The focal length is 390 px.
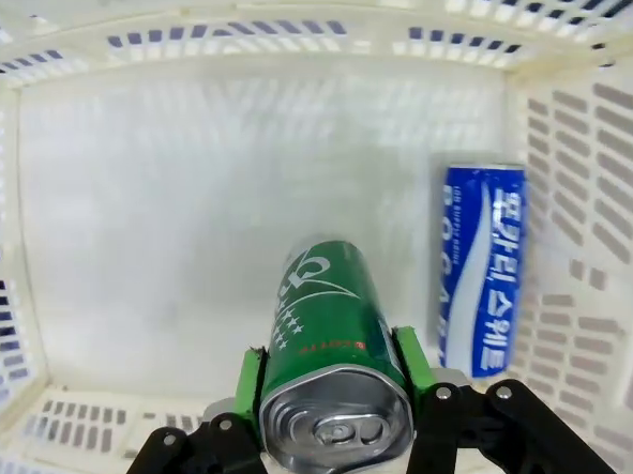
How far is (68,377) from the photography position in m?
0.26

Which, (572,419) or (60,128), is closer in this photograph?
(572,419)

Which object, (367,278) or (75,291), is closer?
(367,278)

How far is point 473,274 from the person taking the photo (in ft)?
0.69

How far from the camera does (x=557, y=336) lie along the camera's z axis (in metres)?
0.19

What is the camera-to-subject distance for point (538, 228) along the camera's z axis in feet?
0.69

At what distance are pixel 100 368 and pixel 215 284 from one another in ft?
0.41

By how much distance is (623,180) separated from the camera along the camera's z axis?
13.6 centimetres

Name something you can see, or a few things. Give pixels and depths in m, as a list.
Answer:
- green can [330, 317]: 0.130 m

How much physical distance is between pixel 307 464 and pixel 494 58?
0.23m

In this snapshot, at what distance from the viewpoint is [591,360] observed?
0.15m

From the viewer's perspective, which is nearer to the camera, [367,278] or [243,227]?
[367,278]

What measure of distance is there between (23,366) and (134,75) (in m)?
0.23

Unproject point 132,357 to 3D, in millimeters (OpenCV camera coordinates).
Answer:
(-137, 89, 255)

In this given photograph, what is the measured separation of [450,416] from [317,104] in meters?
0.19

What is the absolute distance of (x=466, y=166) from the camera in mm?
209

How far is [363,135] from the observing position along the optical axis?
23.3cm

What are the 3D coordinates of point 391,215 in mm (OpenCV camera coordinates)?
(48, -14, 245)
